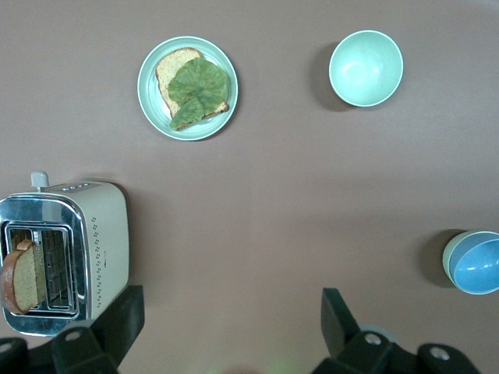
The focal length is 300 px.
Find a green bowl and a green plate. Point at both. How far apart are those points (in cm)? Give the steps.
Green bowl: at (366, 64), depth ≈ 58.8 cm
Green plate: at (154, 108), depth ≈ 61.0 cm
Offset in the image plane ≈ 43.0 cm
Depth offset = 61.0 - 58.8 = 2.2 cm
Distance = sqrt(offset in the image plane^2 + depth offset^2) = sqrt(43.0^2 + 2.2^2) = 43.1 cm
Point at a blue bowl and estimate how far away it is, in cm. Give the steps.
Pixel: (470, 260)
Edges: (470, 231), (470, 293)
Size in pixels = 293 - 231 = 62 px
Physical size ≈ 12.6 cm
Depth = focal length * physical size / size in pixels = 300 * 12.6 / 62 = 61.0 cm
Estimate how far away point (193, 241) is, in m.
0.668
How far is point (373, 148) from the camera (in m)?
0.625
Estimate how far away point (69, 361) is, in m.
0.092
